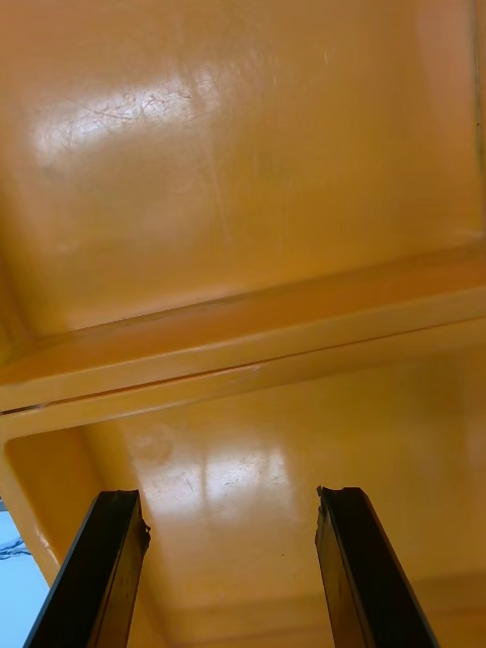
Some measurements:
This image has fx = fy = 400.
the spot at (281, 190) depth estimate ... 237 mm.
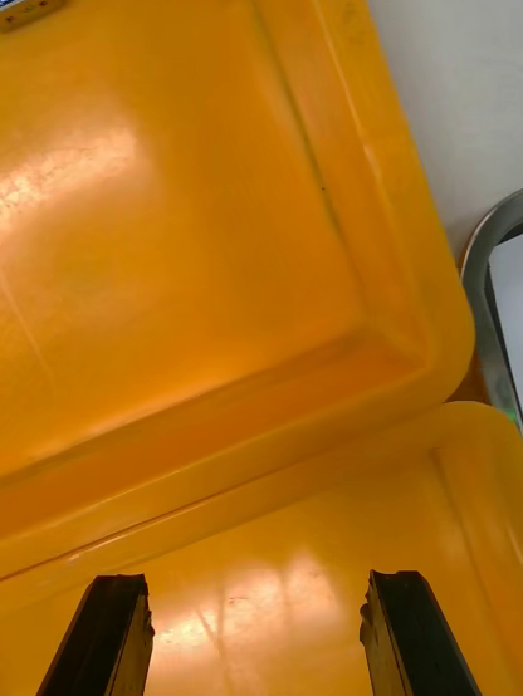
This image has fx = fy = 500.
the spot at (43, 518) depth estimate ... 187 mm.
